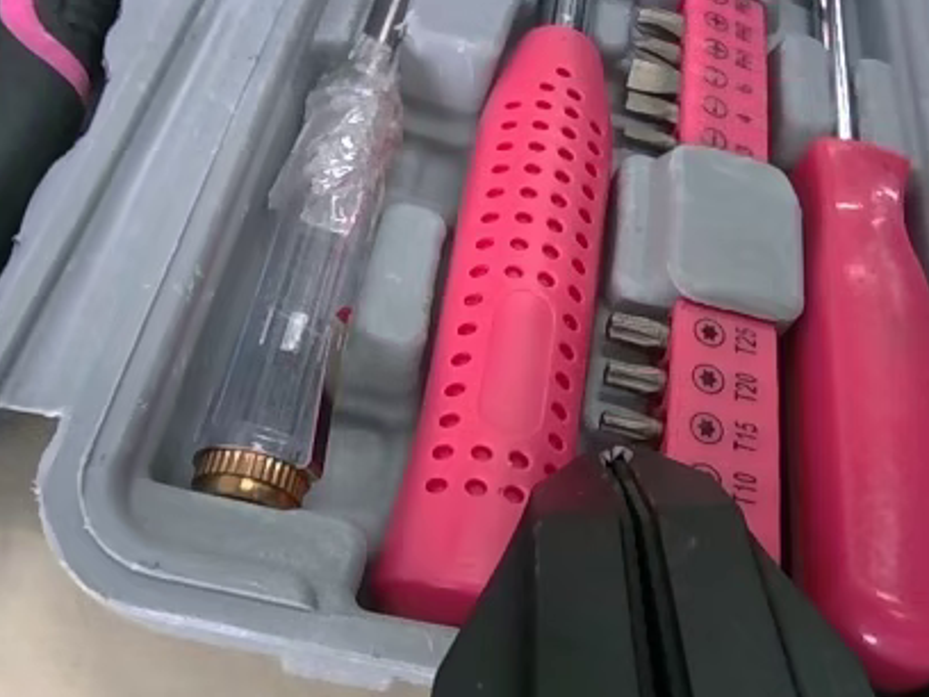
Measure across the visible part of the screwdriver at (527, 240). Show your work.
Actual size ≈ 2.0 cm
Edges: (455, 224), (600, 258)
Size in the image = √((600 − 455)² + (258 − 224)²) = 149 px
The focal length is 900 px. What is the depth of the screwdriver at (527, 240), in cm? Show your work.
Depth = focal length × actual size ÷ size in the image = 900 × 2.0 ÷ 149 = 12.1 cm
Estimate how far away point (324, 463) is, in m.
0.113
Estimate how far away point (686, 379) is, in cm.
11.6
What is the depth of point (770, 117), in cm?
15.2
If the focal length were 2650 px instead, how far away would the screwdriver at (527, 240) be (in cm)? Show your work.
Depth = focal length × actual size ÷ size in the image = 2650 × 2.0 ÷ 149 = 35.6 cm
